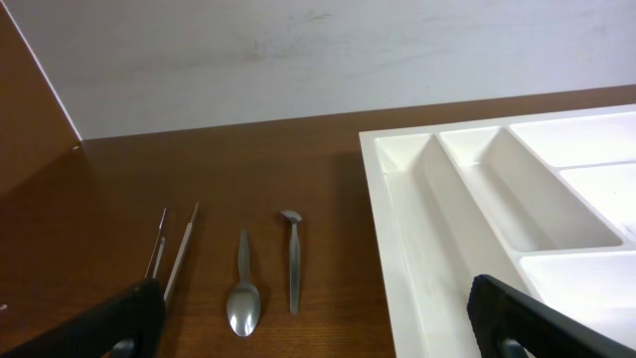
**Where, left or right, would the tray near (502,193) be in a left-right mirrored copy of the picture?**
left

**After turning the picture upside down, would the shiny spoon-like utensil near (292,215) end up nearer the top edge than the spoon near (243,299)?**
no

